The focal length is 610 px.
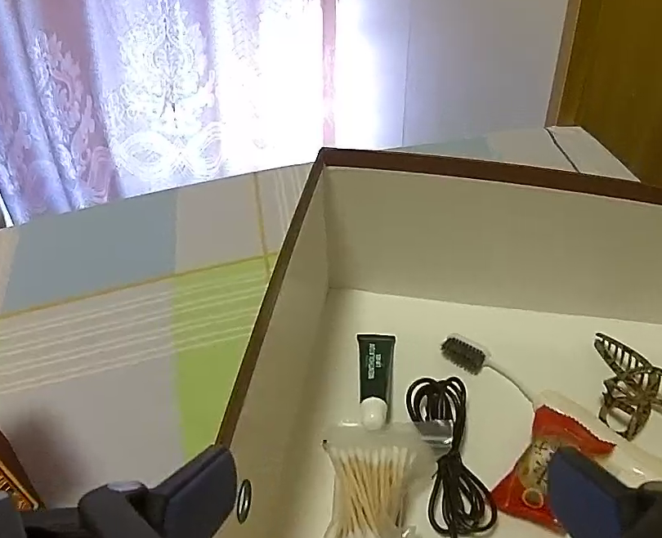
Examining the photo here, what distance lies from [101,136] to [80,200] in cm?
16.4

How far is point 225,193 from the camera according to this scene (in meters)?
0.531

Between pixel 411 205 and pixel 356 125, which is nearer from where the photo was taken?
pixel 411 205

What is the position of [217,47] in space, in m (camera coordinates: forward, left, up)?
(1.311, 0.264, 0.505)

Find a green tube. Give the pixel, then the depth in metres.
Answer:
(376, 369), 0.378 metres

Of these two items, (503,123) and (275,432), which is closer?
(275,432)

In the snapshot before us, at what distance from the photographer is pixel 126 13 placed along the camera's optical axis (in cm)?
120.1

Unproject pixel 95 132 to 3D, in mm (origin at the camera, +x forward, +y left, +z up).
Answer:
(1359, 567, 330)

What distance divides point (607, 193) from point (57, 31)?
121.9 centimetres

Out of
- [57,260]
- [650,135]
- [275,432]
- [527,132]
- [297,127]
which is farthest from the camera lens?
[297,127]

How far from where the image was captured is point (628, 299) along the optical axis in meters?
0.389

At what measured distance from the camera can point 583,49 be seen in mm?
553

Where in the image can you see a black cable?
(451, 461)

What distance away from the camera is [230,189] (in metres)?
0.536

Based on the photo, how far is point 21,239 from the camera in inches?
19.49

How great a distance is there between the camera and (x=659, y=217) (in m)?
0.338

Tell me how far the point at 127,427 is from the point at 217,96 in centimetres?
116.2

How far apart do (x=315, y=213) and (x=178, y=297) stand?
5.63 inches

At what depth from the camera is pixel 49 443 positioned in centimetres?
34.9

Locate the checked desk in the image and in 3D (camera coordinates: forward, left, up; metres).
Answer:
[98, 318], at (0.427, 0.172, -0.034)
